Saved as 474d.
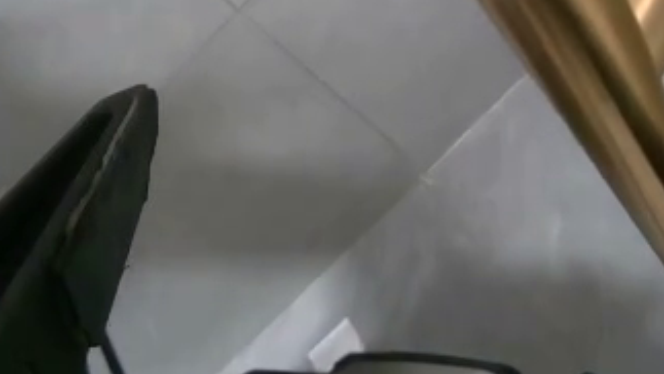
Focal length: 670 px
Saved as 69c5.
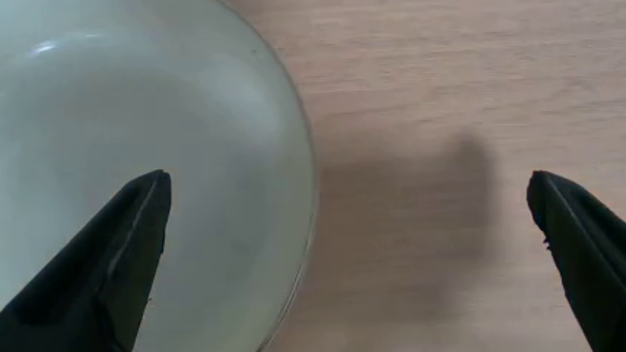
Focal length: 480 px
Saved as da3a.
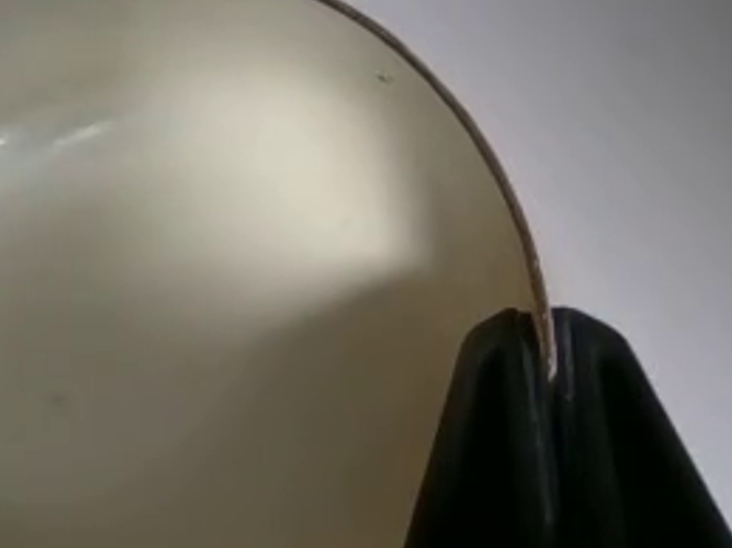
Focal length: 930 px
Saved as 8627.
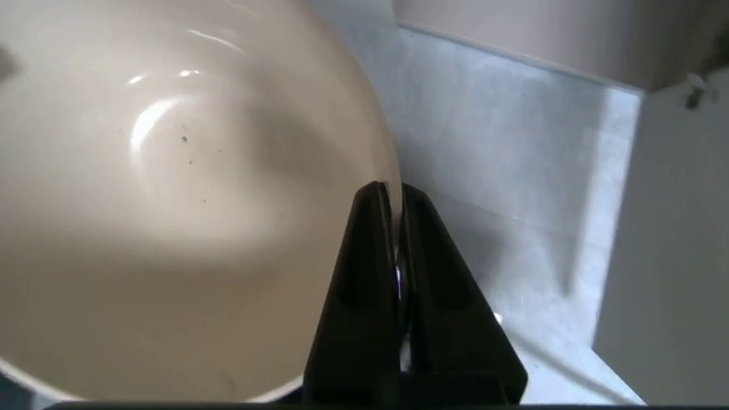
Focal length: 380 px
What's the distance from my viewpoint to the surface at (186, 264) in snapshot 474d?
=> ~83.6 centimetres
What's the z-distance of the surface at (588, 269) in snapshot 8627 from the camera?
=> ~68.3 centimetres
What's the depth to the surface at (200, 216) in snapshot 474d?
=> ~78.7 centimetres
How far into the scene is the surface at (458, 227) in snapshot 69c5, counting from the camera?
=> ~14.8 centimetres
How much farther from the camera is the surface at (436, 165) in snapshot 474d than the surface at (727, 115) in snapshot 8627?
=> 51.5 centimetres
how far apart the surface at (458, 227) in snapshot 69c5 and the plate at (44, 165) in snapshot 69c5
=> ~14.2 centimetres
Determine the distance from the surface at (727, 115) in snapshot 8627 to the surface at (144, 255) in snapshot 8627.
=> ~49.6 centimetres
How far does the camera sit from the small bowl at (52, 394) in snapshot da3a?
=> ~16.2 centimetres
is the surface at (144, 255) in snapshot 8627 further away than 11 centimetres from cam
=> Yes
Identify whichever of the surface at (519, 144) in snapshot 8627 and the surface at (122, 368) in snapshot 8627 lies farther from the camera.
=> The surface at (519, 144) in snapshot 8627
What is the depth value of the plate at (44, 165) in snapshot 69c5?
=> ~16.5 centimetres
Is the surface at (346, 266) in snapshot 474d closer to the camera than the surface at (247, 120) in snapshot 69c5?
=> No
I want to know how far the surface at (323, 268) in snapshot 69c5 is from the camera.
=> ~14.8 centimetres
